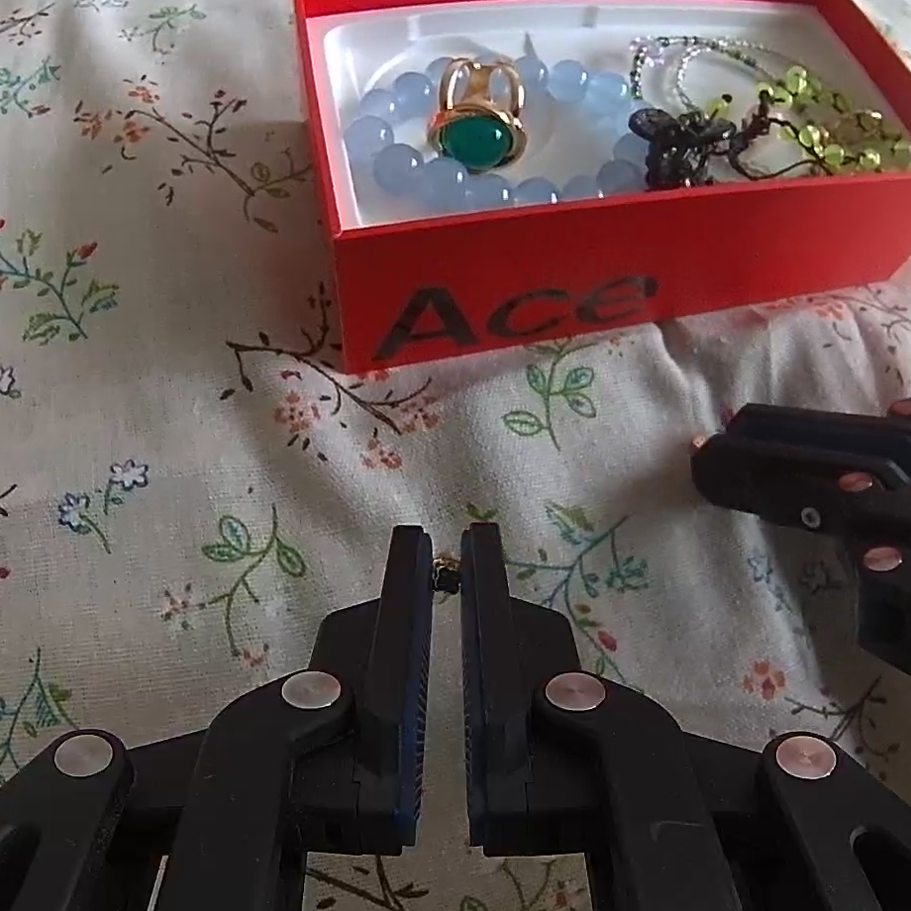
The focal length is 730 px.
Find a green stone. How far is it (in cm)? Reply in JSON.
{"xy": [478, 143], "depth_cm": 16.4}
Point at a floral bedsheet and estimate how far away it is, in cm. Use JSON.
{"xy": [16, 442], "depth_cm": 15.0}
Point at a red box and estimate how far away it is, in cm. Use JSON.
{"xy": [472, 281], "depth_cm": 15.7}
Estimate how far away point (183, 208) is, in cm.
19.1
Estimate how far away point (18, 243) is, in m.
0.178
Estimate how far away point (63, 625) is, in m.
0.131
